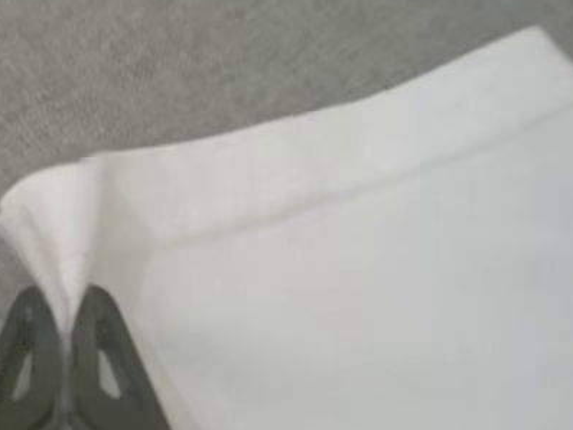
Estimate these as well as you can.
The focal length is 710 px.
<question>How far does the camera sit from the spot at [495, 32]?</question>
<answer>About 0.161 metres.</answer>
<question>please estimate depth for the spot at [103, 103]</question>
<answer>About 0.129 metres.</answer>
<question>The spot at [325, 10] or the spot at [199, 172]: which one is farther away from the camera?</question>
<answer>The spot at [325, 10].</answer>
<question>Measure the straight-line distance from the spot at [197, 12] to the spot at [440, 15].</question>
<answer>About 0.050 metres.</answer>
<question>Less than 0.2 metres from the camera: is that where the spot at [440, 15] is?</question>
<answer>Yep.</answer>
